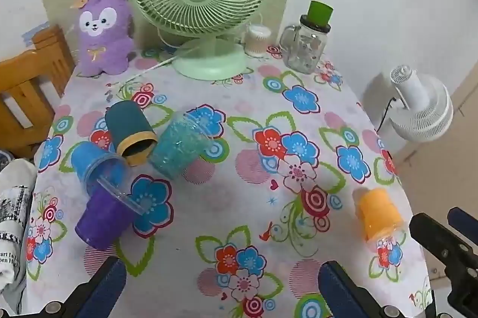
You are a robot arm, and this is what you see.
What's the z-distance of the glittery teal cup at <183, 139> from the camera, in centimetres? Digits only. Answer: 30.7
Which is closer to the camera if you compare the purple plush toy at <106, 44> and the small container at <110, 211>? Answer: small container
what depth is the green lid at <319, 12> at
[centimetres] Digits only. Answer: 34.8
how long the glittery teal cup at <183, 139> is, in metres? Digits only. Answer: 0.087
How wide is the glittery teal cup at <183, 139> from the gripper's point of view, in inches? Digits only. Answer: 2.3
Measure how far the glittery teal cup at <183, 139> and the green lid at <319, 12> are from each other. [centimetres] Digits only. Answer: 41.0
